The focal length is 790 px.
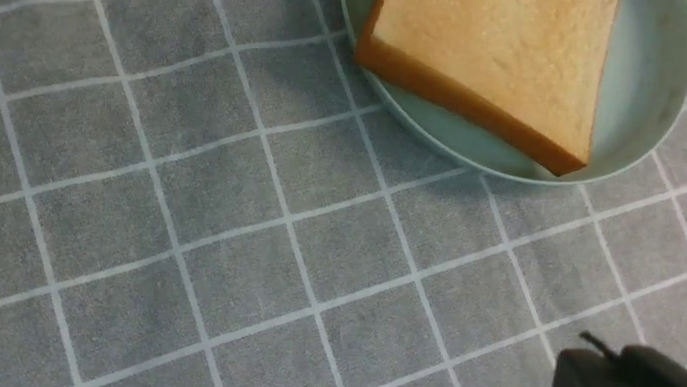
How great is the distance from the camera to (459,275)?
35.2cm

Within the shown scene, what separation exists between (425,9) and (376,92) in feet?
0.130

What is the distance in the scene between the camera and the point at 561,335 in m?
0.363

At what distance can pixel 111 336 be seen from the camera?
0.942 ft

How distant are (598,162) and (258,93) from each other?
16.7cm

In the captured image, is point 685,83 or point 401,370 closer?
point 401,370

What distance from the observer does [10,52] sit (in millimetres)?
303

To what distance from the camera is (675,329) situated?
0.383 meters

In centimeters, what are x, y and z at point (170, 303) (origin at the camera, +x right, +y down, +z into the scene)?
(-6.6, 4.2, 29.7)

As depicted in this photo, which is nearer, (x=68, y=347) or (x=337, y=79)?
(x=68, y=347)

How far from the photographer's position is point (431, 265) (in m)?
0.348

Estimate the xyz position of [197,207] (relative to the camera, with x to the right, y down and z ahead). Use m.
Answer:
(-0.058, 0.006, 0.311)

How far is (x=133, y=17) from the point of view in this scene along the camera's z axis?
32.6cm

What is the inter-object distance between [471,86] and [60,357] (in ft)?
0.632

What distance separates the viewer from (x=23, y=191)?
0.950 feet

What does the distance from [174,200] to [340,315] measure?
8.3cm

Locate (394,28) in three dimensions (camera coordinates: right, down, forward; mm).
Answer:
(21, -66, 322)

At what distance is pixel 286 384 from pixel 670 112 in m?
0.229

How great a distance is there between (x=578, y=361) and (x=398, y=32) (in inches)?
9.01

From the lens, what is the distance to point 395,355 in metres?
0.331
